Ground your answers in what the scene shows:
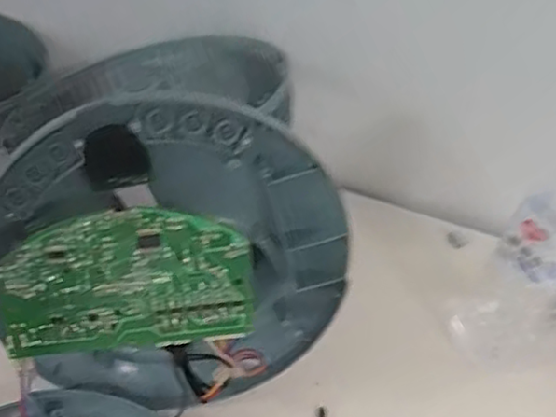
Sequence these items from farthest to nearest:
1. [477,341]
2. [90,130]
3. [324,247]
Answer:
1. [477,341]
2. [324,247]
3. [90,130]

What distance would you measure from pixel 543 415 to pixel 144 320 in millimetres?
353

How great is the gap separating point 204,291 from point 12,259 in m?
0.112

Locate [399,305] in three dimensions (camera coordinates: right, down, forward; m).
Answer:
(0.110, 0.091, 0.617)

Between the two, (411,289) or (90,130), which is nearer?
(90,130)

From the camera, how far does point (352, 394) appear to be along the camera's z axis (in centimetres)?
53.6

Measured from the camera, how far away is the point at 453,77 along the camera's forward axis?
65.3 cm

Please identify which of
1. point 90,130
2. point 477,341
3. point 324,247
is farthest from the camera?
point 477,341

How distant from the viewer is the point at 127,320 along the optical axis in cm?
36.9

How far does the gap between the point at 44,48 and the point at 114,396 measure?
450 mm

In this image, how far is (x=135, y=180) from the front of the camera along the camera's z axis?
0.404 m

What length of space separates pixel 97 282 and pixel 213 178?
0.098 metres

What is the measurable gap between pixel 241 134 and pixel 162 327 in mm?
122

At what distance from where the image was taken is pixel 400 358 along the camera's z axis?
0.571 metres

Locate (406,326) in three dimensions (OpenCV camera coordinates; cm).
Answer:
(11.3, 10.8, 60.2)

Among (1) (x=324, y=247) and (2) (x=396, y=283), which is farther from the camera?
(2) (x=396, y=283)

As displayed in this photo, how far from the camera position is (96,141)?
0.381 metres

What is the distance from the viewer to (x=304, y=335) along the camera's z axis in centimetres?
47.6

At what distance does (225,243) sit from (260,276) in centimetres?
12.2

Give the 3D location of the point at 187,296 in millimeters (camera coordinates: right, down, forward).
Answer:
(-53, 51, 376)

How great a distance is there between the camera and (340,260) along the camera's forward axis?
0.456 meters

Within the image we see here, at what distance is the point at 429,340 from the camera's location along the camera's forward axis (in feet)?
1.946
